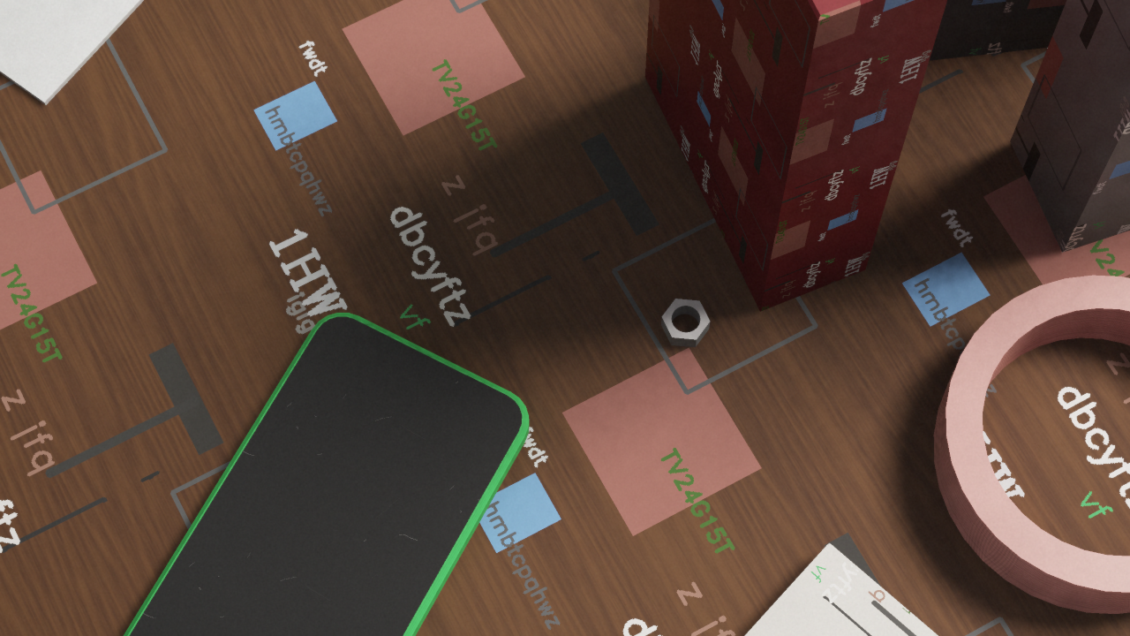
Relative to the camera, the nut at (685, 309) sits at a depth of 67.7 centimeters.
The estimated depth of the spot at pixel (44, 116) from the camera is 70.7 centimeters.
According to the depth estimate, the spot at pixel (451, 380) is 66.4 centimeters from the camera.
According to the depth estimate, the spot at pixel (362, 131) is 70.5 centimeters from the camera.
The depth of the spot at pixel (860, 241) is 66.0 centimeters.
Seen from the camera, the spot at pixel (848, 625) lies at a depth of 63.3 centimeters.
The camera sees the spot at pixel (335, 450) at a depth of 65.6 centimeters.
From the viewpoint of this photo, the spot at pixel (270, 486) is 65.2 centimeters away.
